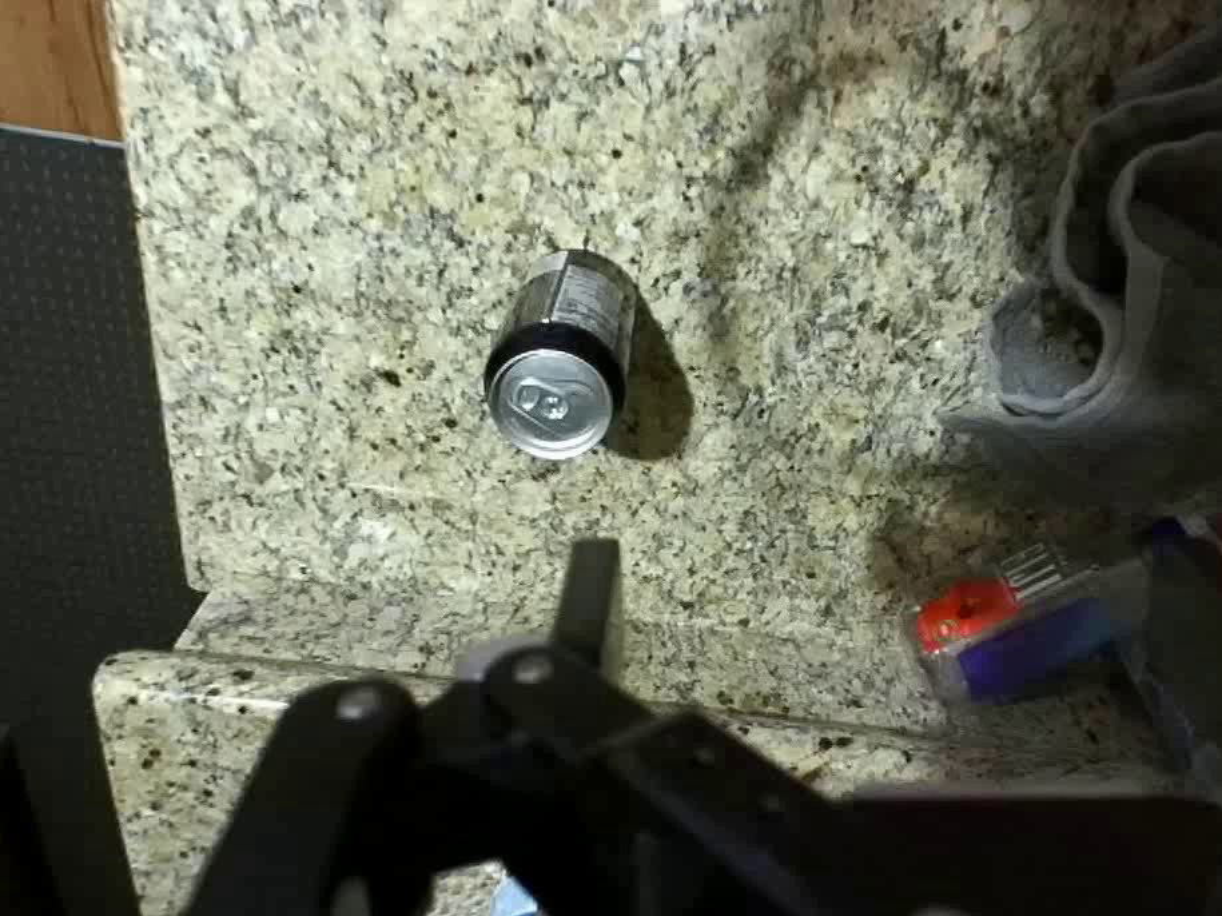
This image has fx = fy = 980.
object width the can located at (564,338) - 59 millimetres
